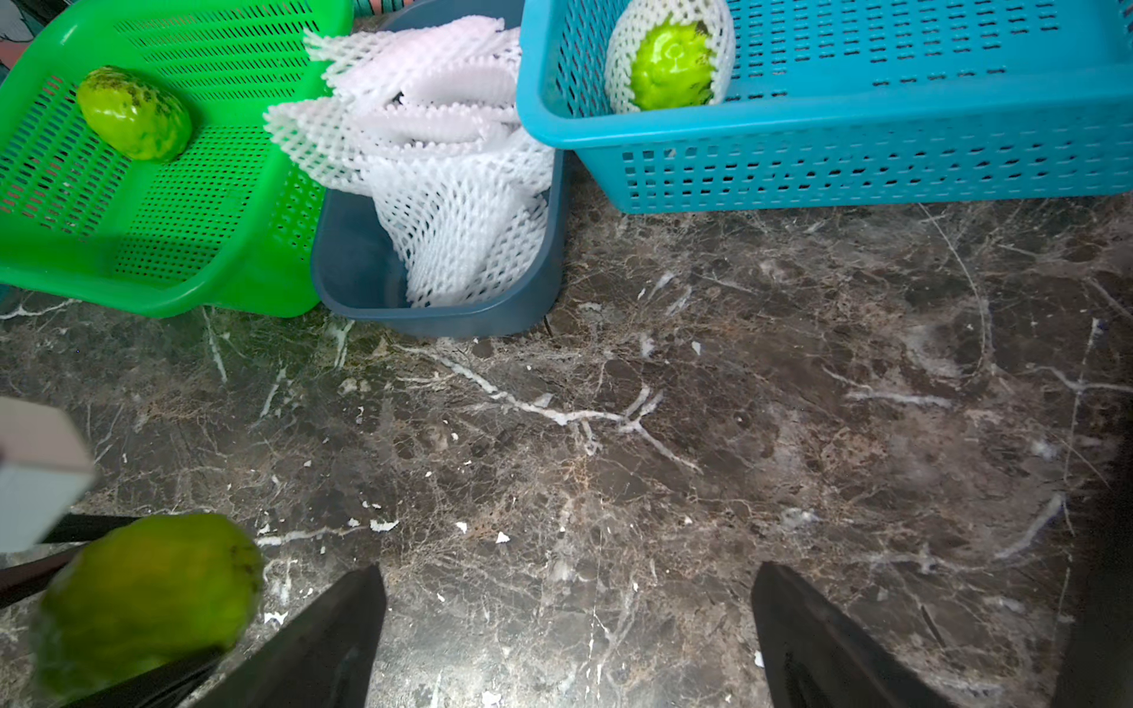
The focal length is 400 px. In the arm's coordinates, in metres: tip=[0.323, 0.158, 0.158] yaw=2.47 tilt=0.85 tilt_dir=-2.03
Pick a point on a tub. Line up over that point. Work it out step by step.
Tub: pixel (367, 288)
Going straight down, the gripper lands at: (622, 552)
Offset right in the image ≈ -0.168 m
Offset up in the image ≈ 0.159 m
Image right, in the arm's axes = (cos(yaw), sin(yaw)) = (cos(2.47), sin(2.47)) = (-0.783, 0.622)
Image up, in the arm's axes = (-sin(yaw), cos(yaw)) = (-0.622, -0.783)
Move = offset right * image right + offset up * image up = -0.168 * (-0.783, 0.622) + 0.159 * (-0.622, -0.783) = (0.033, -0.229) m
New position = tip + move = (0.323, 0.158) + (0.033, -0.229) = (0.356, -0.071) m
Length of the move = sqrt(0.033^2 + (-0.229)^2) = 0.231 m
Lined up to begin with (within 0.02 m)? 0.231 >= 0.02, so no
